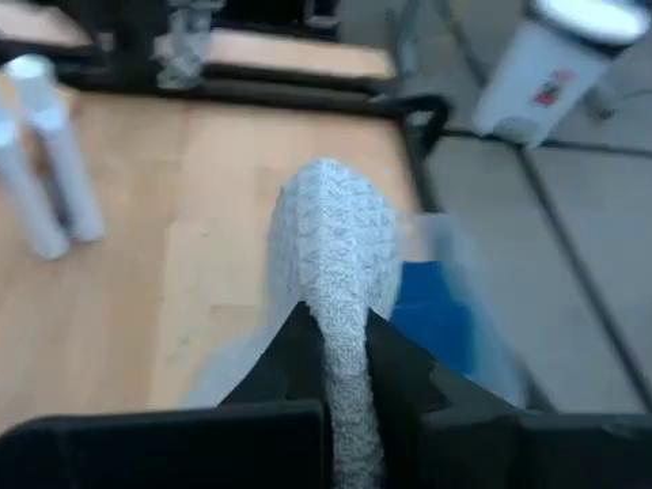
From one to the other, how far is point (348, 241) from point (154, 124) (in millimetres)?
520

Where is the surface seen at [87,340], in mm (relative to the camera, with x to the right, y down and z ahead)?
(-211, 85, 374)

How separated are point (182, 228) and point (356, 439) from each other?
0.426m

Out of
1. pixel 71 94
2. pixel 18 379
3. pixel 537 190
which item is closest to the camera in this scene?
pixel 18 379

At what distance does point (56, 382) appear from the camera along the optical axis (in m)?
0.348

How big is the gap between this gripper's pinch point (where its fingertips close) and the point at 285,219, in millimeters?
34

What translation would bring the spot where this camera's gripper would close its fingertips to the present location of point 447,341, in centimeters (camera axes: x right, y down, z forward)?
(10.4, 6.7, 28.8)

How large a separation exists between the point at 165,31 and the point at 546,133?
204.0 cm

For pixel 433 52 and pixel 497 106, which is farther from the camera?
pixel 433 52

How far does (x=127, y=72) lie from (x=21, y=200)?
0.916 ft

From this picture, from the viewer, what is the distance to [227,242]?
0.469 m

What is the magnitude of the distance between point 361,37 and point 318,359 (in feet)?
8.808

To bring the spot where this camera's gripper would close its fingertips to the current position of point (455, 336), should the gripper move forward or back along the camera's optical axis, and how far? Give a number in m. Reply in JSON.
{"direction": "forward", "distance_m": 0.292}

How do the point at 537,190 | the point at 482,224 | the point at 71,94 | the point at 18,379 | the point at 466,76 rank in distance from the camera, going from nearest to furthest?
the point at 18,379, the point at 71,94, the point at 482,224, the point at 537,190, the point at 466,76

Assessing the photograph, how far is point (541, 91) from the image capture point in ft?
6.326

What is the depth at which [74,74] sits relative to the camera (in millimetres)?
545

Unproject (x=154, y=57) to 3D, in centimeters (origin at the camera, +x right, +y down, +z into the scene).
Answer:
(-22.1, -24.0, 55.2)

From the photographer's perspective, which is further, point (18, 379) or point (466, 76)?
point (466, 76)

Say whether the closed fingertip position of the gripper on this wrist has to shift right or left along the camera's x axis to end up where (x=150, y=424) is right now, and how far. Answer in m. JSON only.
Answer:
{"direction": "left", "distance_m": 0.018}

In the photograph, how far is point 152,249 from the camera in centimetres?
44.3

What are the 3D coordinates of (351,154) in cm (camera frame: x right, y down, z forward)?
(3.3, -12.2, 59.8)

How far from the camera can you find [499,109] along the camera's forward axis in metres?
2.056

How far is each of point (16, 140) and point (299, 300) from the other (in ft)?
1.055

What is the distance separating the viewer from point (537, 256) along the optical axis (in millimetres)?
1762

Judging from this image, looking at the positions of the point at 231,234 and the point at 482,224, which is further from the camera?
the point at 482,224

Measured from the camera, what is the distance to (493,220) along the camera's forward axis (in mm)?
1823

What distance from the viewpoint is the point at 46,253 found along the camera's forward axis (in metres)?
0.399
